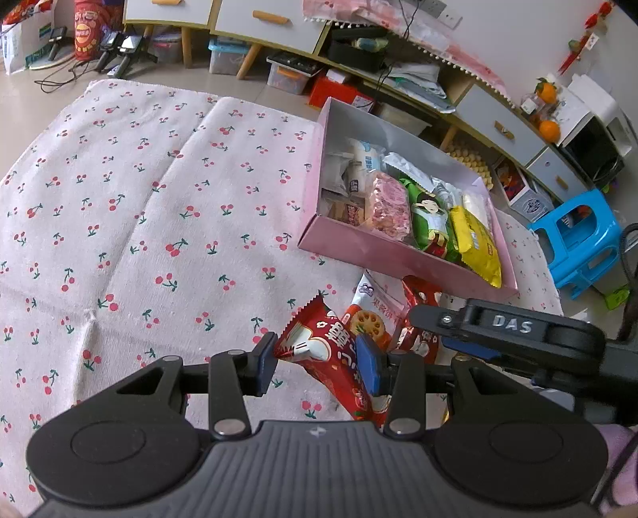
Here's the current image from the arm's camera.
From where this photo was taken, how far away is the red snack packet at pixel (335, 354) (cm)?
Depth: 13.7 cm.
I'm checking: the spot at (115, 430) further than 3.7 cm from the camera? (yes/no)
yes
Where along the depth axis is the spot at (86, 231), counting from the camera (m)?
0.177 m, roughly.
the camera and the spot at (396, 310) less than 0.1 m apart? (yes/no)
no
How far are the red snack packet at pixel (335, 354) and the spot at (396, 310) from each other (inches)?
Around 4.7 in, point to point.
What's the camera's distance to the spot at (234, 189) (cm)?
24.4 cm from the camera.
